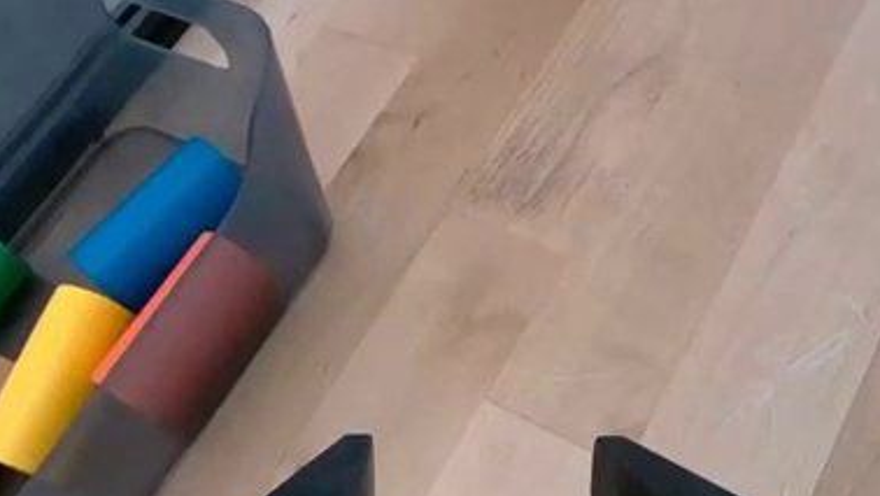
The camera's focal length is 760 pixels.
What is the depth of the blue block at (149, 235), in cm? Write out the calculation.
Actual size ≈ 6.1 cm
Opposite edges: (97, 288), (225, 159)
Size in pixels = √((225 - 97)² + (288 - 159)²) = 182 px
Distance = focal length × actual size / size in pixels = 760 × 6.1 / 182 = 25.5 cm
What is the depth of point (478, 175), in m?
0.272
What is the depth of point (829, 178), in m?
0.241
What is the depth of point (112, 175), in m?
0.310
